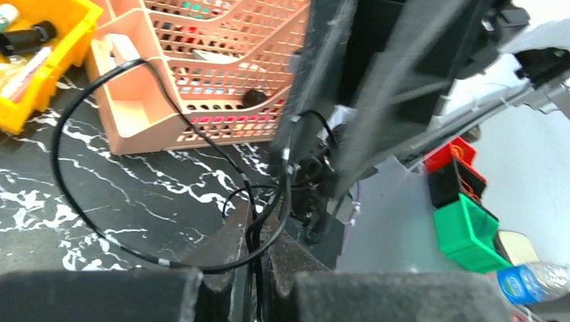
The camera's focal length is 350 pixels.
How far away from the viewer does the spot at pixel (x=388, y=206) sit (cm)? 73.3 centimetres
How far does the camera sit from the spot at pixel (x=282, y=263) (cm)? 8.2 centimetres
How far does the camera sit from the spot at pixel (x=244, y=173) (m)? 0.528 metres
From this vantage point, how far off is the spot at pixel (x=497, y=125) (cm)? 238.1 centimetres
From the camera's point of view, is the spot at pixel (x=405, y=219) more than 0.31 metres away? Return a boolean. True
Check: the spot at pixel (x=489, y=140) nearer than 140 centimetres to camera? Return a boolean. False
